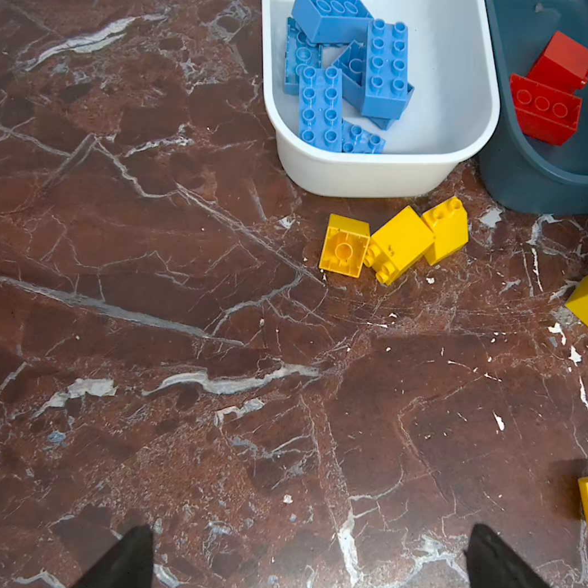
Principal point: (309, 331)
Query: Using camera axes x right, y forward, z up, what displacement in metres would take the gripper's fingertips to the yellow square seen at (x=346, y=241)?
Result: 0.029, 0.182, 0.114
